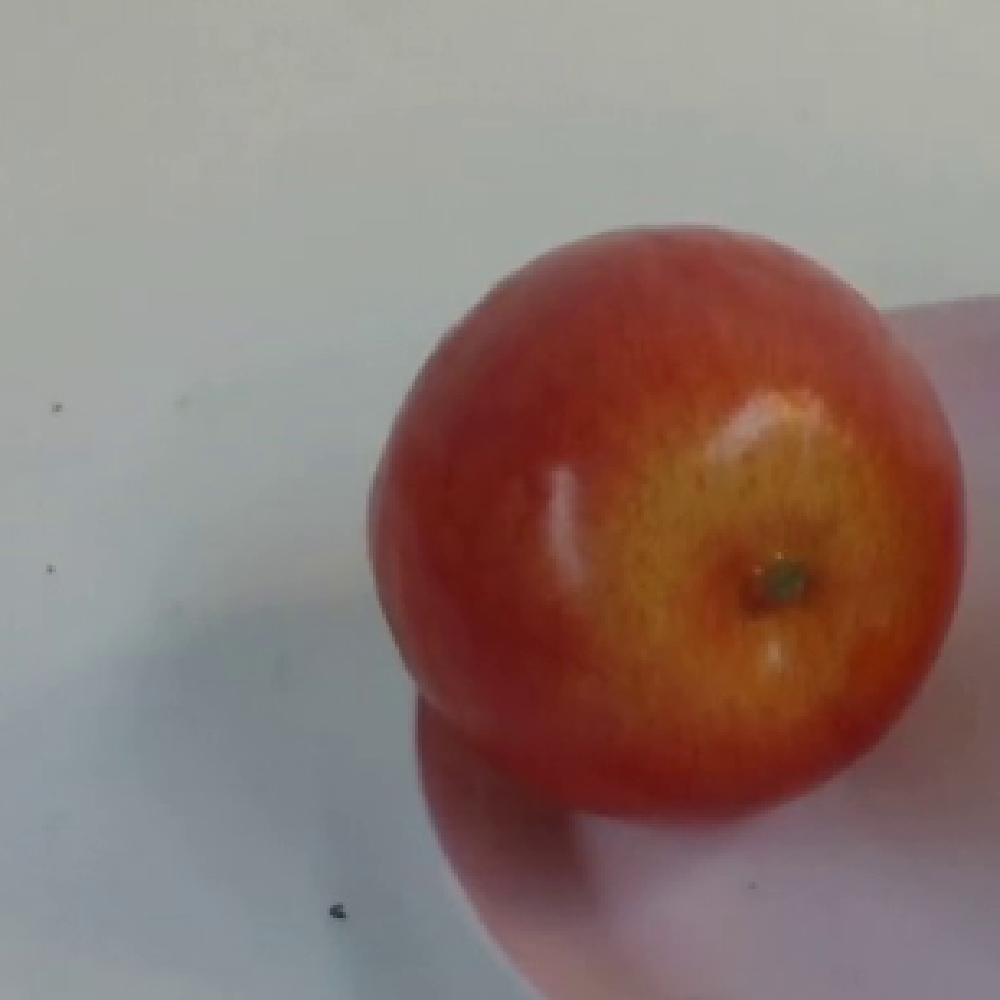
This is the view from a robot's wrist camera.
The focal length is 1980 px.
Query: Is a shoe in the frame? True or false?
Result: false
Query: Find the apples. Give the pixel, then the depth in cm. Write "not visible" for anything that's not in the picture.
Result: x=668, y=524, 22.4 cm
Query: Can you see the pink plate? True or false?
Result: true
